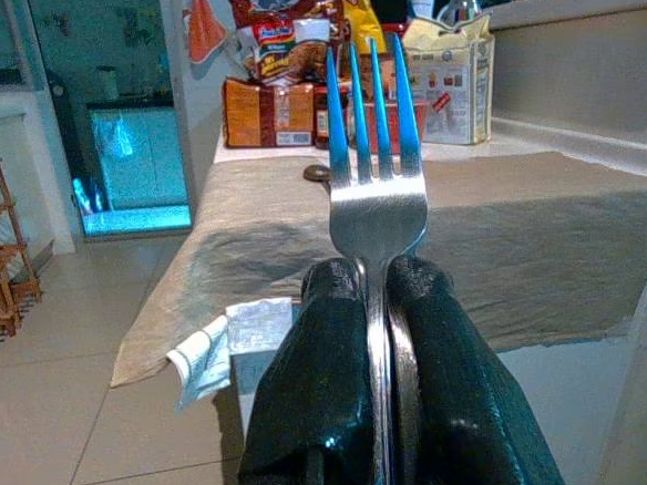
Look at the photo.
> Estimate the distance between the camera and pixel [345, 153]. Use millimeters. Use a full sentence.
The camera is separated from pixel [345, 153] by 128 millimeters.
> Quick one: depth of pixel [628, 193]? Use millimeters. Use a full sentence.
Pixel [628, 193] has a depth from the camera of 503 millimeters.
> Estimate how far from the lens pixel [428, 282] is. Use millimeters. Use a full sentence.
The camera sees pixel [428, 282] at a depth of 84 millimeters.
> What is the depth value of pixel [191, 285]? Use millimeters. Use a full sentence.
In this image, the depth of pixel [191, 285] is roughly 428 millimeters.
> Now find how far pixel [299, 250] is from pixel [342, 228]. Use millimeters. Use a full sentence.
From pixel [342, 228] to pixel [299, 250] it is 337 millimeters.
> So how far away from us is pixel [299, 250] in this picture? Use millimeters. Use a full sentence.
The distance between the lens and pixel [299, 250] is 451 millimeters.
